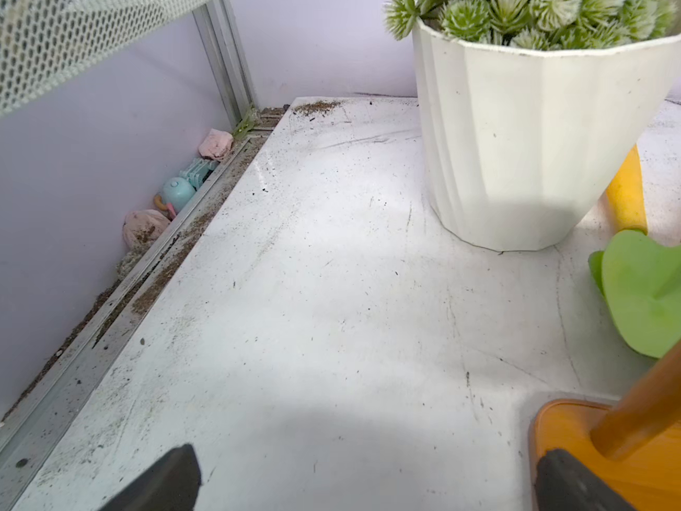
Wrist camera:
- Depth of the surface at column 314, row 473 from the viewer? Answer in a sentence.
- Looking through the camera, the surface at column 314, row 473 is about 16.0 centimetres away.
- How far do you reckon the surface at column 267, row 88 is from the surface at column 433, row 486? Answer in a sentence.
- The estimated distance from the surface at column 433, row 486 to the surface at column 267, row 88 is 44.6 centimetres.
- Report the depth value at the surface at column 282, row 112. Answer in a sentence.
- Along the camera's viewing axis, the surface at column 282, row 112 is 46.2 centimetres out.
- Could you figure out which of the surface at column 199, row 226 and the surface at column 433, row 486 is farther away? Answer in a sentence.
- Checking the surface at column 199, row 226 against the surface at column 433, row 486, the farther from the camera turns out to be the surface at column 199, row 226.
- How far from the camera would you say the surface at column 267, row 88 is? Answer in a sentence.
- Seen from the camera, the surface at column 267, row 88 lies at a depth of 46.1 centimetres.
- What is the direct line distance between the surface at column 119, row 155 and the surface at column 631, row 145? Answer in a sentence.
- From the surface at column 119, row 155 to the surface at column 631, row 145 it is 37.7 centimetres.
